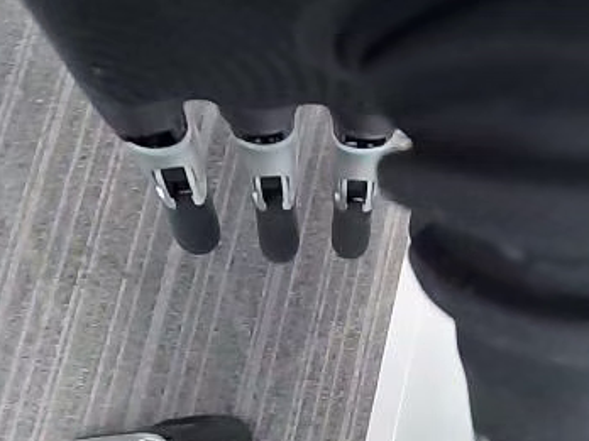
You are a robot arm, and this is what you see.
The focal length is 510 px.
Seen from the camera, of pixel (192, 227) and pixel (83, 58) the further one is pixel (192, 227).
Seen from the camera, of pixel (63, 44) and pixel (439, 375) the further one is pixel (439, 375).
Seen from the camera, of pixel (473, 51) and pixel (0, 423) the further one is pixel (0, 423).
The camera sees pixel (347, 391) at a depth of 0.58 meters.
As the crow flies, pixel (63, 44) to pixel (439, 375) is 0.41 meters.
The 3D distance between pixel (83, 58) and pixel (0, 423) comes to 0.55 meters.
